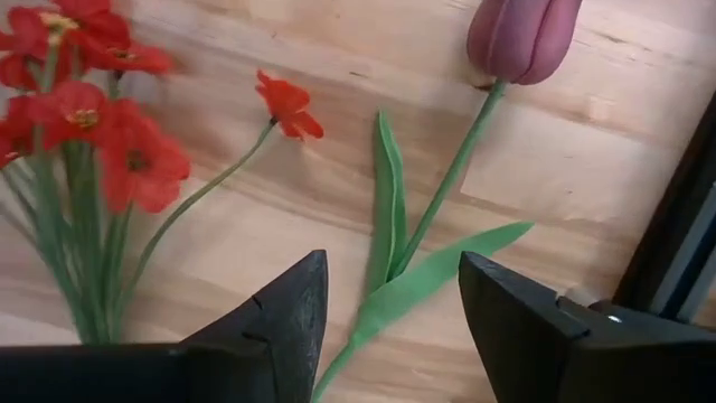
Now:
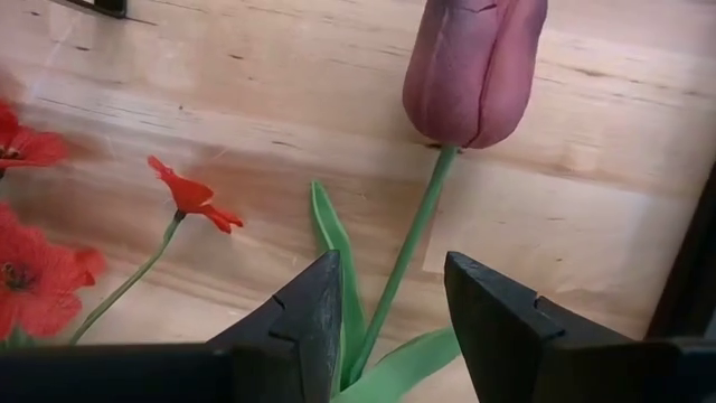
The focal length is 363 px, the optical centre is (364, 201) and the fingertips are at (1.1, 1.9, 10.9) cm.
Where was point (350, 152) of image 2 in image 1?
[412, 87]
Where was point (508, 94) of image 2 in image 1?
[556, 39]
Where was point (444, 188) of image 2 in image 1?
[487, 123]
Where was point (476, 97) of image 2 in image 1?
[531, 40]
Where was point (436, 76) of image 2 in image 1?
[504, 19]
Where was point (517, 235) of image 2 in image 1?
[539, 169]
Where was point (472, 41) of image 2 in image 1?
out of view
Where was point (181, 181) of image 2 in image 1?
[280, 86]
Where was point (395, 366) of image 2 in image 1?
[431, 265]
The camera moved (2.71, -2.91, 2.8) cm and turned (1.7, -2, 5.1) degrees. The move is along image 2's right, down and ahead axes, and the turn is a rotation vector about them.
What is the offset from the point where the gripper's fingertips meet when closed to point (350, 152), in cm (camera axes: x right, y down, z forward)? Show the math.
In image 1: (412, 87)
Lens distortion: small
Without the rotation = (412, 87) rotated by (-1.7, 2, -5.1) degrees = (415, 94)
Shift in x = 415 - 350 = 65 px
Pixels from centre = 415 - 364 = 51 px
Depth = (focal length * move right - pixels from centre * move ahead) / shift = (363 * 2.71 - 51 * 2.8) / 65 = (983.73 - 142.8) / 65 = 840.93 / 65 = 12.9 cm
Right of the camera = (x - centre x) * depth / focal length = (350 - 364) * 12.9 / 363 = -0.5 cm
Down from the camera = (y - centre y) * depth / focal length = (152 - 201) * 12.9 / 363 = -1.7 cm
From the fingertips = (right, down, depth) - fingertips = (-0.5, -1.7, 12.9) - (1.1, 1.9, 10.9) = (-1.6, -3.6, 2.0) cm
Between the fingers? no
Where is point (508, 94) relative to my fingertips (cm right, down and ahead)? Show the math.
In image 1: (556, 39)
Lens distortion: small
Without the rotation = (556, 39) rotated by (-1.7, 2, -5.1) degrees = (555, 32)
Shift in y = 32 - 94 = -62 px
Pixels from centre = 32 - 201 = -169 px
Depth = (focal length * move down - pixels from centre * move ahead) / shift = (363 * (-2.91) - (-169) * 2.8) / (-62) = (-1056.33 - (-473.2)) / (-62) = -583.13 / (-62) = 9.4 cm
Right of the camera = (x - centre x) * depth / focal length = (508 - 364) * 9.4 / 363 = 3.7 cm
Down from the camera = (y - centre y) * depth / focal length = (94 - 201) * 9.4 / 363 = -2.8 cm
From the fingertips = (right, down, depth) - fingertips = (3.7, -2.8, 9.4) - (1.1, 1.9, 10.9) = (2.6, -4.7, -1.5) cm
Between the fingers? no
